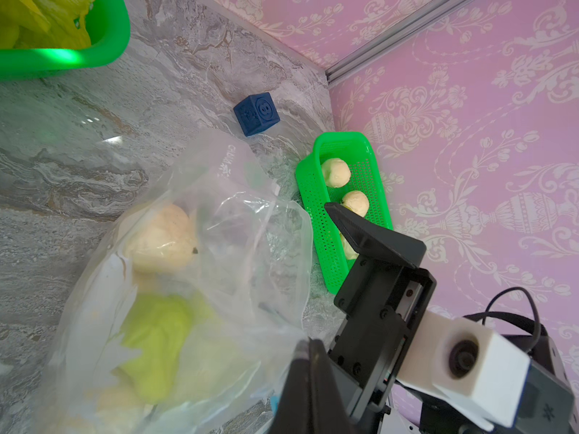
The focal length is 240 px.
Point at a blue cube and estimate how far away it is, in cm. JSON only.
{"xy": [256, 112], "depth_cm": 43.4}
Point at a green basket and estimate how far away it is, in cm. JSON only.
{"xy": [345, 151], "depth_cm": 66.0}
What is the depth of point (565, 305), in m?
0.491
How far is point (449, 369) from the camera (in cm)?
12.6
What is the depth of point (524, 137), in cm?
51.0
